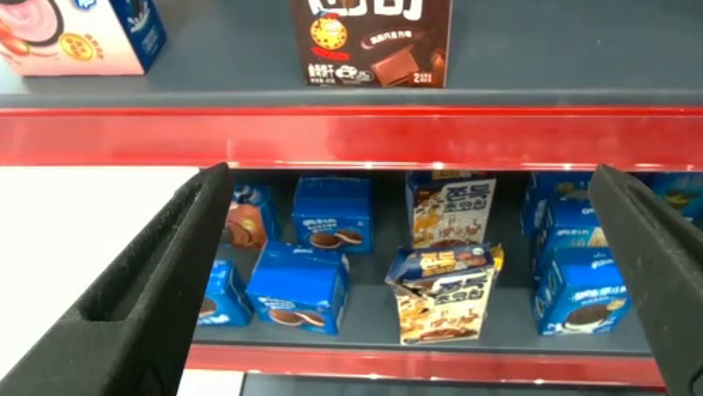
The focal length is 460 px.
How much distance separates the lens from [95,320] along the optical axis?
8.2cm

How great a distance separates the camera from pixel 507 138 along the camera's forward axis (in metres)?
0.229

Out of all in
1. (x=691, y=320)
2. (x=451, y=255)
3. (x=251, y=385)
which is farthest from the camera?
(x=251, y=385)

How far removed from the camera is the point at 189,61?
0.946 ft

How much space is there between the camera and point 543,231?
565 mm

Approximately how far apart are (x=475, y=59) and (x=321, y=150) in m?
0.122

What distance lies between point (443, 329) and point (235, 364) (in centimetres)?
26.4

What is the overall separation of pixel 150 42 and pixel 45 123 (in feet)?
0.245

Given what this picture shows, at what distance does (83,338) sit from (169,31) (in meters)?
0.282

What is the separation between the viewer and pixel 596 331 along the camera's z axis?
550 millimetres

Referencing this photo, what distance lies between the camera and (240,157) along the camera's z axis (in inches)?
10.06

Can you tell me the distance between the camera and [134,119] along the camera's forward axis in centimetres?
25.9

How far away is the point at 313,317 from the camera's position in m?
0.546

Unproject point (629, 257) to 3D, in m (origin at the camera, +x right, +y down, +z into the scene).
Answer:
(0.066, 0.014, 0.106)

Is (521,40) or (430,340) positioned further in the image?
(430,340)

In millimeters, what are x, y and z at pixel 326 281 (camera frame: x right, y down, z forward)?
(-29, 96, 533)

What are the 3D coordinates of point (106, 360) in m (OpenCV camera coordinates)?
(-0.038, 0.025, 0.073)

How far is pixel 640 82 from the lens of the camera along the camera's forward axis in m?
0.270

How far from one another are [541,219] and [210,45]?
457mm

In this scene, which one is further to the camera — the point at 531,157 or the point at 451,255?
the point at 451,255

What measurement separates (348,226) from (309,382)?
1.344ft

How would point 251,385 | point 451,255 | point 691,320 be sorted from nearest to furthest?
point 691,320, point 451,255, point 251,385

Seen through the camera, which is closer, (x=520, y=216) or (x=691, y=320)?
(x=691, y=320)
